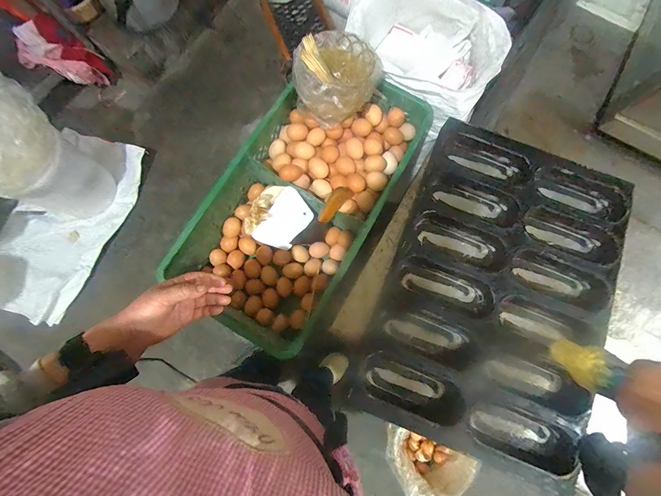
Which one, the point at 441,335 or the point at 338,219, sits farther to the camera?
the point at 338,219

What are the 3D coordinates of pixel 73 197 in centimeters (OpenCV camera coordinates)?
(-105.1, -20.5, 118.4)

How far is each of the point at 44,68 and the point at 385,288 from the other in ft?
5.240

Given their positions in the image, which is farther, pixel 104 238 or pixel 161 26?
pixel 161 26

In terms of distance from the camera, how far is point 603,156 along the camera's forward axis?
2.277 ft

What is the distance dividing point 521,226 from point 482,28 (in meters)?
0.547

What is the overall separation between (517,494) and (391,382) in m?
1.192

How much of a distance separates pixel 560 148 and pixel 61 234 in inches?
71.39

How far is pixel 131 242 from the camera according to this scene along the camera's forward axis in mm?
1269

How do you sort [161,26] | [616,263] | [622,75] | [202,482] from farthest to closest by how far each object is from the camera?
[161,26] > [622,75] > [616,263] > [202,482]

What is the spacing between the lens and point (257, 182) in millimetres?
739

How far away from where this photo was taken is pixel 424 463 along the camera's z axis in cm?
101.1

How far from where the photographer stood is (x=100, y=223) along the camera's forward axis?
1299mm

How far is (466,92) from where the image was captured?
0.648 metres

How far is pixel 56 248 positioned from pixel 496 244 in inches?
65.03

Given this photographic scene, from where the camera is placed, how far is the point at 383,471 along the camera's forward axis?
3.760 feet

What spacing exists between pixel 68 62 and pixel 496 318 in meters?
1.830

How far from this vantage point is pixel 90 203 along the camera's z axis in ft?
4.118

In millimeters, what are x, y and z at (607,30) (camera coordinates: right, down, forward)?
(724, -568, 755)

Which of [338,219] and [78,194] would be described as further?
[78,194]

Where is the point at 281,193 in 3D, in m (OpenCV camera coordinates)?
(-0.119, -0.133, 0.699)

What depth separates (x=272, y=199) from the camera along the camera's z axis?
2.297 ft

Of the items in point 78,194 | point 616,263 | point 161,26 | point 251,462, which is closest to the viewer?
point 251,462
